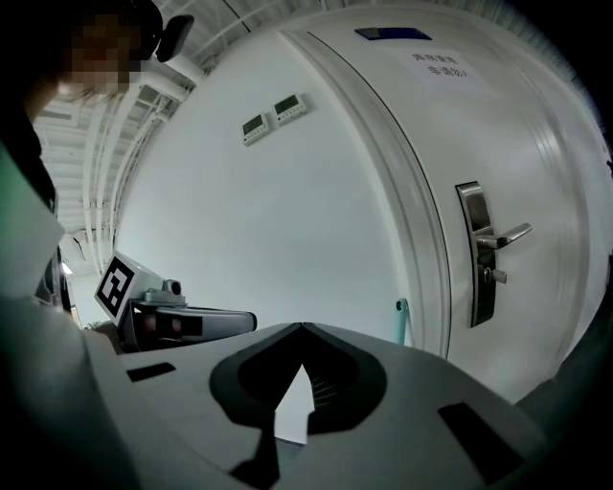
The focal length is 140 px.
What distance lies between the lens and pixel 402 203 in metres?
0.232

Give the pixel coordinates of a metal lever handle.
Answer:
(491, 246)

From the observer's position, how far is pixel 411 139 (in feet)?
0.747

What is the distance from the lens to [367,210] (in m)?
0.276

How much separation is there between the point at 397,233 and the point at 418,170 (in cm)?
13.8

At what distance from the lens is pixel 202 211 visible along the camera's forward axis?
0.414 metres

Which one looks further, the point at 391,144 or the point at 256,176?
the point at 256,176

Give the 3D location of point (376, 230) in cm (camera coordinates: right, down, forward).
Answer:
(14.0, -2.9, 27.4)

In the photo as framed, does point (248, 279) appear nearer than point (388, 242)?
No

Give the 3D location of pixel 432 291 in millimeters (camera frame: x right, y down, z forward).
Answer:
(252, 94, 230)

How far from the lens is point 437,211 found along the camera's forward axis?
230 millimetres

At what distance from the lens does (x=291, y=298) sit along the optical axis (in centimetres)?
34.1

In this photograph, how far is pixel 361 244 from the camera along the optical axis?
286 millimetres

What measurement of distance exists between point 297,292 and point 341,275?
11.4cm

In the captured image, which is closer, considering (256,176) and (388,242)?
(388,242)

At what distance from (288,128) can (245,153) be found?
13.8 centimetres

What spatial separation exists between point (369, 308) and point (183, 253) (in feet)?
2.157

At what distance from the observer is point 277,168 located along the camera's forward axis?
32.5 cm
